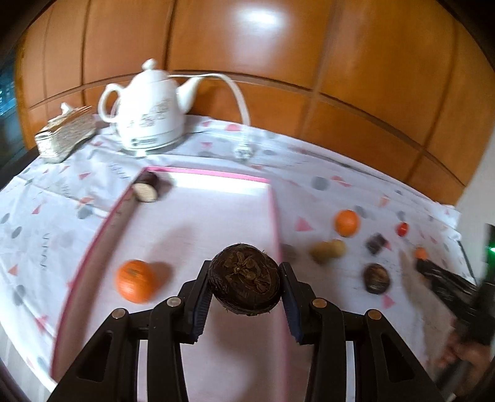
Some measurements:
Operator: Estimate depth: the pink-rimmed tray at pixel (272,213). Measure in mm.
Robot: 224 mm
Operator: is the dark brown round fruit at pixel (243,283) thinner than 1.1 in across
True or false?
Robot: False
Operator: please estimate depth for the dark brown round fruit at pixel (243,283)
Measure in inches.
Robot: 3.7 in
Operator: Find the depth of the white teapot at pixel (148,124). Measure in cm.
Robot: 29.3 cm
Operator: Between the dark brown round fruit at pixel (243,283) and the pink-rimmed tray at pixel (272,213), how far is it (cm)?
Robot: 14.0 cm
